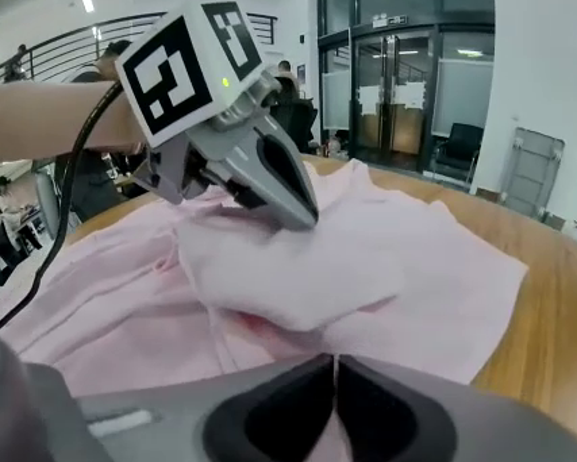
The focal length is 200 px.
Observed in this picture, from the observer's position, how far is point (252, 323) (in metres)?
0.142

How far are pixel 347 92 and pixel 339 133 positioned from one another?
2.909 feet

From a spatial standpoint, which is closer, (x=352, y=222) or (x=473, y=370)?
(x=473, y=370)

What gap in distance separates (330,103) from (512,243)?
5021 mm

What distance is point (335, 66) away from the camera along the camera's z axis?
3.763 meters

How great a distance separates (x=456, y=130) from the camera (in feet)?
7.309

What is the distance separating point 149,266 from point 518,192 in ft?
10.821

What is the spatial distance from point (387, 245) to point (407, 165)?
390.5 centimetres

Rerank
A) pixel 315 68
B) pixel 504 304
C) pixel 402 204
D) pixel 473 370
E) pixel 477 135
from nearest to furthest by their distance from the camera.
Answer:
1. pixel 473 370
2. pixel 504 304
3. pixel 402 204
4. pixel 477 135
5. pixel 315 68

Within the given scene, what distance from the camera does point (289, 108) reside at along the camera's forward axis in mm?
1206

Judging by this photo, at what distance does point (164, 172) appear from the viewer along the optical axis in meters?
0.146

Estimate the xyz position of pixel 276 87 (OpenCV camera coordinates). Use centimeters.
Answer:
(-1.4, -11.6, 15.2)

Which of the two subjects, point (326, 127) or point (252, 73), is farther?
point (326, 127)

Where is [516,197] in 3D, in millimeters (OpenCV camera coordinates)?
(2797, -536, 1571)

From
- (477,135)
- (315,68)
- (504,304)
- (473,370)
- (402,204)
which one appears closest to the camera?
(473,370)

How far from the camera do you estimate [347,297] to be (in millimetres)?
140

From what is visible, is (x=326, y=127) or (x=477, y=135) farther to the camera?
(x=326, y=127)

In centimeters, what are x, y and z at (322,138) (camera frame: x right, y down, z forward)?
(73.5, -222.7, 468.2)

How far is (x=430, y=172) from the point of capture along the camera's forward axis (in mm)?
2923

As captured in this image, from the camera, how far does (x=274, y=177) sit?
168mm

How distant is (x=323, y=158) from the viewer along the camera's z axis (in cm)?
63.1

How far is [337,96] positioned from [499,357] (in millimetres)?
5027

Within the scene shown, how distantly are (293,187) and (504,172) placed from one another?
3221 mm
